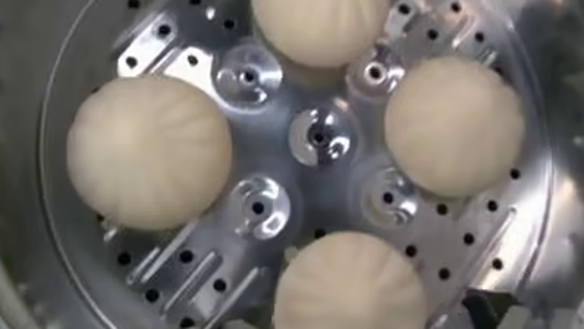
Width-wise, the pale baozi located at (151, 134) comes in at 7.0 cm.
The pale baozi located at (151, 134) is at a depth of 20.4 cm.
